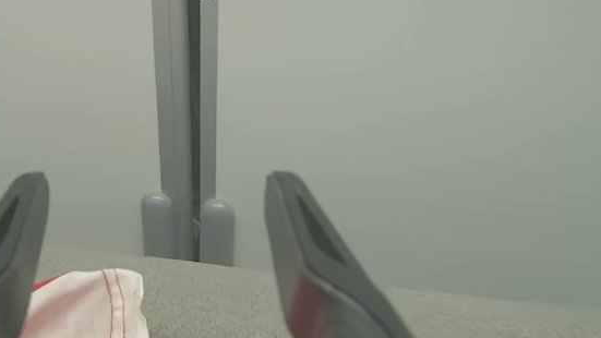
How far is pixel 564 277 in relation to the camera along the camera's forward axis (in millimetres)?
662

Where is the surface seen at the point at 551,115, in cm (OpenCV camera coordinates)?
(22.7, -5.2, 58.3)

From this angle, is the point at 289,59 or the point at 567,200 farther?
the point at 567,200

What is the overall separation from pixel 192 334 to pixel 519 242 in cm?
47.0

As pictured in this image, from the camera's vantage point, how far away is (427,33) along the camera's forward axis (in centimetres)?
55.0

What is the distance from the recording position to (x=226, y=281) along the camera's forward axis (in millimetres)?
312

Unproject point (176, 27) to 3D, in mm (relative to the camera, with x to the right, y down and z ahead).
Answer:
(-129, -151, 556)

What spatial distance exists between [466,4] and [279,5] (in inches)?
6.53

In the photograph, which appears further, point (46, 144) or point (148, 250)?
point (148, 250)

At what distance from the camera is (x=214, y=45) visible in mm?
559

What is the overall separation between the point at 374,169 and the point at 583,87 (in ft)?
0.644

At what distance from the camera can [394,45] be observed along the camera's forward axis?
21.88 inches

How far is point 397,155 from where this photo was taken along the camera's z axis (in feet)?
1.989

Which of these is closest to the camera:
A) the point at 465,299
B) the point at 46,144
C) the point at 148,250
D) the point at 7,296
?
the point at 7,296

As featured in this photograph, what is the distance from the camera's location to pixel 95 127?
0.602 m

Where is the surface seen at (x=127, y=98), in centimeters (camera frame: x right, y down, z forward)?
(-19.3, -7.9, 58.5)

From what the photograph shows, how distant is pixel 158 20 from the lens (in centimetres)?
54.8

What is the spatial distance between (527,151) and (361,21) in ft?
0.677

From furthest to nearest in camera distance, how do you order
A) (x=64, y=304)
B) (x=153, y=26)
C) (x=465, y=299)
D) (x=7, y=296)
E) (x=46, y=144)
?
1. (x=46, y=144)
2. (x=153, y=26)
3. (x=465, y=299)
4. (x=64, y=304)
5. (x=7, y=296)

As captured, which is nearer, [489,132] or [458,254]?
[489,132]

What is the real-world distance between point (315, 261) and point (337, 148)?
1.705 feet

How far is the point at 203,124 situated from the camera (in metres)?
0.600

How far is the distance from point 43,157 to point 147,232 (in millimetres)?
163
